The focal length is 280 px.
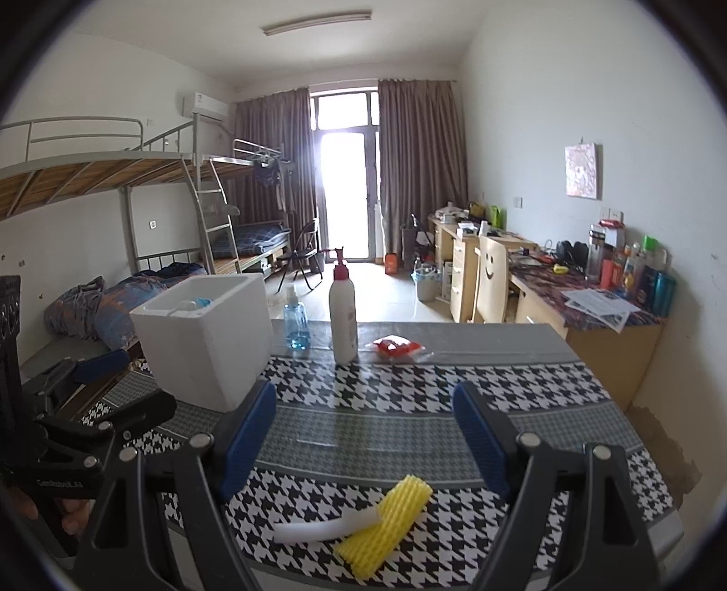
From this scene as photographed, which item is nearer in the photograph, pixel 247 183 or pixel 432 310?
pixel 432 310

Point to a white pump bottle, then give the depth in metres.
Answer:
(343,318), 0.441 metres

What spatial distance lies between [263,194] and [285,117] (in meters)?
1.201

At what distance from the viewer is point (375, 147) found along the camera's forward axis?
3384 mm

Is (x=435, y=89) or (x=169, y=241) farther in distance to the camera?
(x=435, y=89)

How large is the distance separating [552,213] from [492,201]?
119.2cm

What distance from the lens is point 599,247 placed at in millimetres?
814

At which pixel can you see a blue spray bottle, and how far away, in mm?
(296, 323), 506 mm

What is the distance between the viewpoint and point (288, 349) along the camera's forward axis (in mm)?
522

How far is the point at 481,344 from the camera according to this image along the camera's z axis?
0.508 meters

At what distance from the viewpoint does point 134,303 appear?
3.531 feet

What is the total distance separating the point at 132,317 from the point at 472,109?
3.737 metres

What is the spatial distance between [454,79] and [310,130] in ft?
7.130

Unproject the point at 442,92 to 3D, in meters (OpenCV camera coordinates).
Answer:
(1.086, -2.968, 2.845)

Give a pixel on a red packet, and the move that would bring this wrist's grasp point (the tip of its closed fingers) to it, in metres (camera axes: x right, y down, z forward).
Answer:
[395, 347], offset (0.055, 0.028, 0.346)

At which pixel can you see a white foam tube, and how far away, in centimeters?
[325,528], 19.7 centimeters

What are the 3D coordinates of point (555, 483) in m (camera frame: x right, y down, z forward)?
(0.051, 0.046, 0.050)

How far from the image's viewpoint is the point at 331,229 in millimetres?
3910

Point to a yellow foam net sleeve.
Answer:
(384,521)

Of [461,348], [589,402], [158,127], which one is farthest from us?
[158,127]

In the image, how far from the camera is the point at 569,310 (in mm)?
628

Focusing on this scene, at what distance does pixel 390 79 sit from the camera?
2841mm
